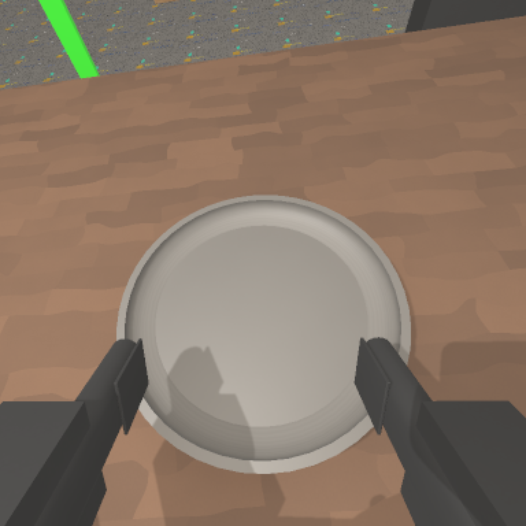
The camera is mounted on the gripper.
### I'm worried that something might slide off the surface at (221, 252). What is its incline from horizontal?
0°

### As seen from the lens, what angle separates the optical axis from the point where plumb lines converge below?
31°

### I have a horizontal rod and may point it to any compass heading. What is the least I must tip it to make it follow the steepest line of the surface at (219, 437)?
26°

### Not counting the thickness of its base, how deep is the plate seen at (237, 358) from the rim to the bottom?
0.4 inches

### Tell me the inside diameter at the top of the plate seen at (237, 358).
5.1 inches

